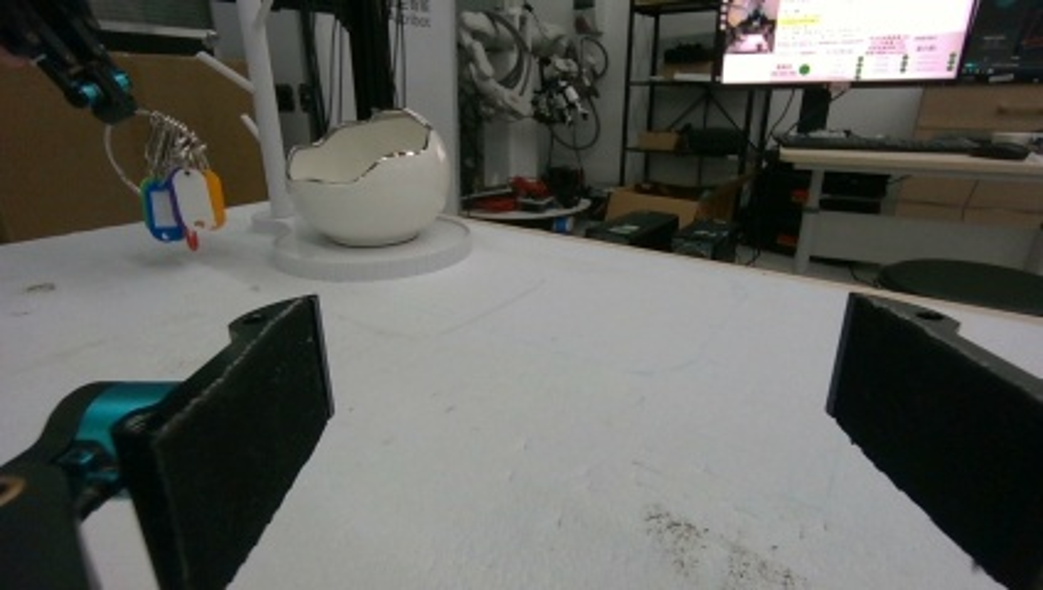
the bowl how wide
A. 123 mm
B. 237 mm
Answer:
A
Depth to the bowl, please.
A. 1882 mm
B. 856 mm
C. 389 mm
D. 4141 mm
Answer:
C
